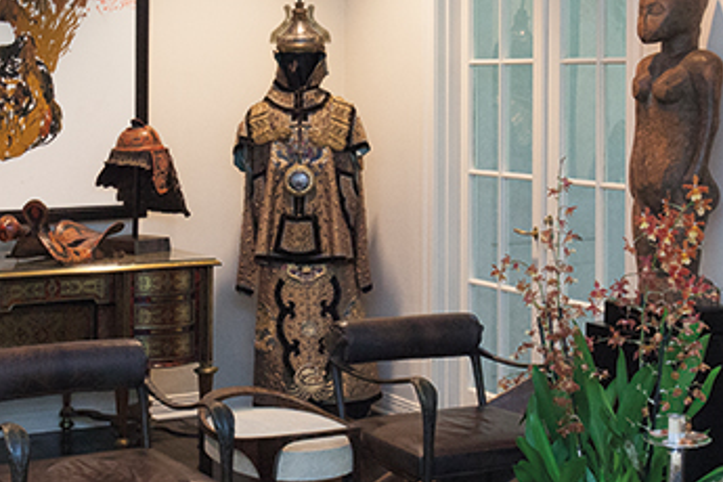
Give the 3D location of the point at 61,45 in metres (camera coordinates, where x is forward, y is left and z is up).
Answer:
(5.77, 1.22, 0.80)

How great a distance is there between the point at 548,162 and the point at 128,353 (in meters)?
2.15

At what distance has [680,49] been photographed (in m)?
4.28

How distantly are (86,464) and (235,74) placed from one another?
9.85 ft

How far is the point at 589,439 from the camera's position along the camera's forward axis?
2589mm

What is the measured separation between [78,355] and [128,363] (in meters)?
0.13

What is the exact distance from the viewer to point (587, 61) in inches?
200

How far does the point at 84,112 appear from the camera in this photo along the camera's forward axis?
584 centimetres

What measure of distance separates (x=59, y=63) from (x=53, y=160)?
39cm

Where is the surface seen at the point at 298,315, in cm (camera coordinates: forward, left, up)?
(568, 25, -30)

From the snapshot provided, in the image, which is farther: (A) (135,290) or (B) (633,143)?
(A) (135,290)

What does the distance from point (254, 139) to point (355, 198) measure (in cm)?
47

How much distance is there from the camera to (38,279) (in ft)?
17.3

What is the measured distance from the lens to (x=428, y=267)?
5889 millimetres

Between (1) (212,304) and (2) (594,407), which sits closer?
(2) (594,407)

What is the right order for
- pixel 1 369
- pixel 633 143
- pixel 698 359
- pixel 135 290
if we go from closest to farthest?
pixel 698 359 < pixel 1 369 < pixel 633 143 < pixel 135 290

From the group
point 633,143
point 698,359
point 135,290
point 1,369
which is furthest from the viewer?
point 135,290

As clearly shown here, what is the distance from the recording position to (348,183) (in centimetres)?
574

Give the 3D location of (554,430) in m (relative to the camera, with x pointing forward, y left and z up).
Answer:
(2.68, -0.36, -0.35)

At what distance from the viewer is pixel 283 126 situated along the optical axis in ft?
18.5

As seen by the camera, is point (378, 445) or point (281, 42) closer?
point (378, 445)

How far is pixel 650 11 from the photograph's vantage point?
4246 mm

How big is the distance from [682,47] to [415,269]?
1990 millimetres
